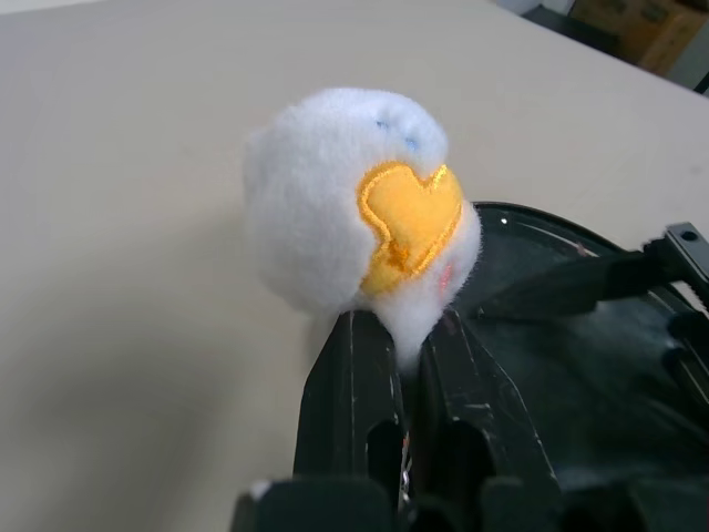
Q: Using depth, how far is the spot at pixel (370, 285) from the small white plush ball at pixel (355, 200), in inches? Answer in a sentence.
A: The 3D distance between the spot at pixel (370, 285) and the small white plush ball at pixel (355, 200) comes to 0.6 inches.
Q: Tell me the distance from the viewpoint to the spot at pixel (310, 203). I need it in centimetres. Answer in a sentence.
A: Along the camera's viewing axis, the spot at pixel (310, 203) is 7.3 centimetres out.
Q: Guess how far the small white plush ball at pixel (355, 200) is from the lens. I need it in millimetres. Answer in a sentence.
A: From the lens, the small white plush ball at pixel (355, 200) is about 73 millimetres away.
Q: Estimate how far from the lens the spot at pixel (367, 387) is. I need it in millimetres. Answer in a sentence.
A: The z-distance from the camera to the spot at pixel (367, 387) is 64 millimetres.
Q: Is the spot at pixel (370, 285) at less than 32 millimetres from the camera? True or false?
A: False
